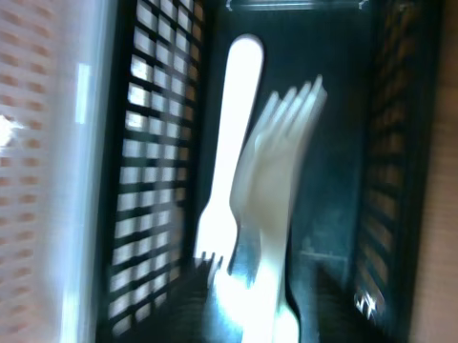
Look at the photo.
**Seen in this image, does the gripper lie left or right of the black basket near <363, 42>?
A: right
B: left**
B: left

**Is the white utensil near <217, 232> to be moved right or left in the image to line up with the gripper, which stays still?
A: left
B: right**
B: right

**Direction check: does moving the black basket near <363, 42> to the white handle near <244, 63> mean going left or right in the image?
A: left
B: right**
A: left

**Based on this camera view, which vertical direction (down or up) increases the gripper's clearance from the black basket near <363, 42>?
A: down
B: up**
A: down

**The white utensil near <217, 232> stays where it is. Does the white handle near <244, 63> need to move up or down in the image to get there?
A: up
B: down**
B: down

